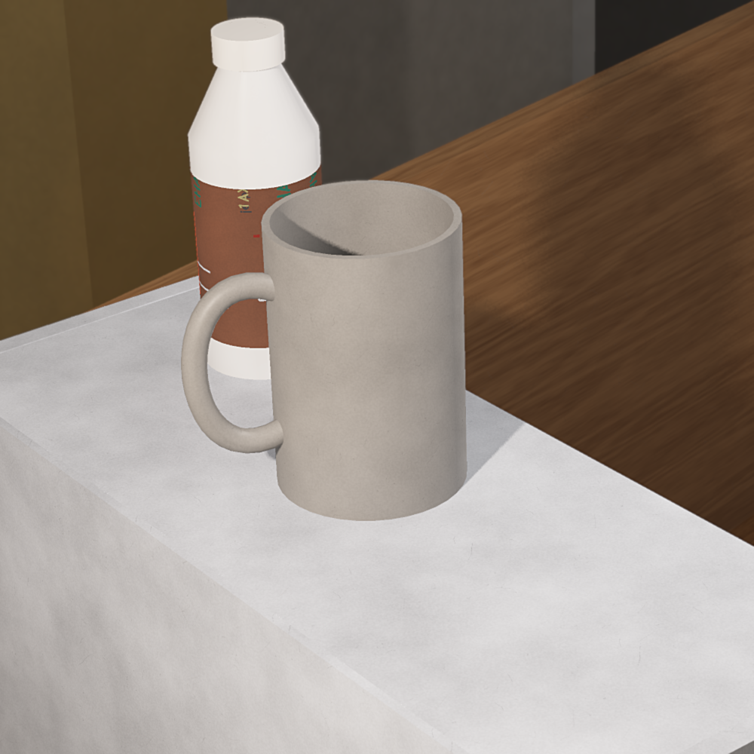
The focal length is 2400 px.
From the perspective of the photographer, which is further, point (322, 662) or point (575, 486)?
point (575, 486)

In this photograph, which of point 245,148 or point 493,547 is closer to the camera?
point 493,547

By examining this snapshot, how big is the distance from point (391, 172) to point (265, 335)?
572 mm

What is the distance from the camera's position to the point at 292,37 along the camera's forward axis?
4.755 meters

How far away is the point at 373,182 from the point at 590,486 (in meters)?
0.146

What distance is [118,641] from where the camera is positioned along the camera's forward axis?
97.1 centimetres

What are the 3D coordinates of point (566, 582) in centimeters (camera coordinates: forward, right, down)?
(87.6, 6.9, 7.5)

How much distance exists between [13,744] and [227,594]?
261 mm

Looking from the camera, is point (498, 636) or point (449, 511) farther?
point (449, 511)

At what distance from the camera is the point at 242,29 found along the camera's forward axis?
98.9cm

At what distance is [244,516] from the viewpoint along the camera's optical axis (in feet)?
3.040

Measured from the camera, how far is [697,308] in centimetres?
189.5

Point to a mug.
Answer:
[352, 350]

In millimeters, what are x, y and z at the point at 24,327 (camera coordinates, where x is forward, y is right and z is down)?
(2417, -355, -50)

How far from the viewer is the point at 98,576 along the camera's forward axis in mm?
967

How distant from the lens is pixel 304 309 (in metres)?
0.887

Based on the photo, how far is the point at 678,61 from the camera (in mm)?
1776

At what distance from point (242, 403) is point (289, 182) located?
96 mm
